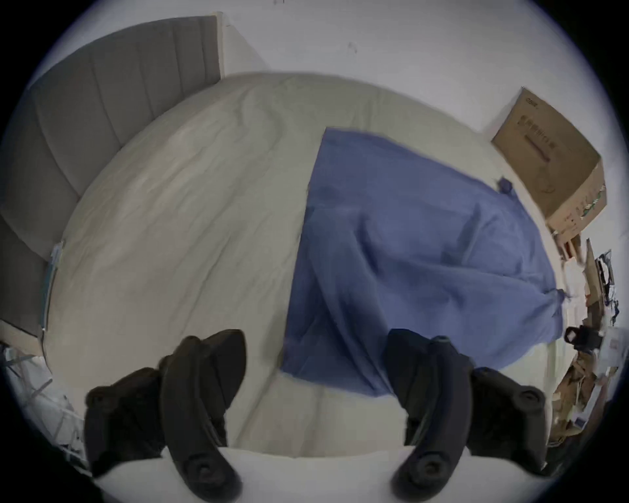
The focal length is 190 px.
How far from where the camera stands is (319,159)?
0.219 metres

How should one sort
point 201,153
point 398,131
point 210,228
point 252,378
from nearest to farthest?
point 252,378
point 210,228
point 201,153
point 398,131

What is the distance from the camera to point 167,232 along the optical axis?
15.0cm

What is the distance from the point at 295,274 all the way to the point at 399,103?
674 mm

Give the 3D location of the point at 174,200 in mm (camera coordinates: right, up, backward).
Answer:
(-161, 60, -169)

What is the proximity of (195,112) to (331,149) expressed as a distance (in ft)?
1.184

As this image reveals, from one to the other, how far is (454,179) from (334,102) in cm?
31.6

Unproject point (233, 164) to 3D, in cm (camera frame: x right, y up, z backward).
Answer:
(-10.2, 10.9, -20.2)

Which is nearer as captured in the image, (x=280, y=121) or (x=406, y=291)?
(x=406, y=291)

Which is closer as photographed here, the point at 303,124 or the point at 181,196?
the point at 181,196

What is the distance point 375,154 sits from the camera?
0.244 meters

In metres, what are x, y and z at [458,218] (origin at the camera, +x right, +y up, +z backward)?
(0.199, 0.047, -0.206)

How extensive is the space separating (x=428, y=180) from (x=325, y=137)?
170mm

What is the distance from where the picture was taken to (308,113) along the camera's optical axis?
0.965ft

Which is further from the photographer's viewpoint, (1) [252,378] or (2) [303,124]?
(2) [303,124]

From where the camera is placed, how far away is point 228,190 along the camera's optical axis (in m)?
0.181

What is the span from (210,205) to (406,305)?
21.9 centimetres

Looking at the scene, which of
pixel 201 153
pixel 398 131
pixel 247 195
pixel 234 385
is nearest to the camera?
pixel 234 385

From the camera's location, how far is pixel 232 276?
0.457 feet

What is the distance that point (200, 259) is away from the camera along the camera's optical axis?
14.2 centimetres

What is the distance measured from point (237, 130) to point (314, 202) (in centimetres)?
20.4

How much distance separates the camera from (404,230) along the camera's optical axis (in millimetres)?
196

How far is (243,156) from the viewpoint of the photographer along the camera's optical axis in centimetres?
21.2
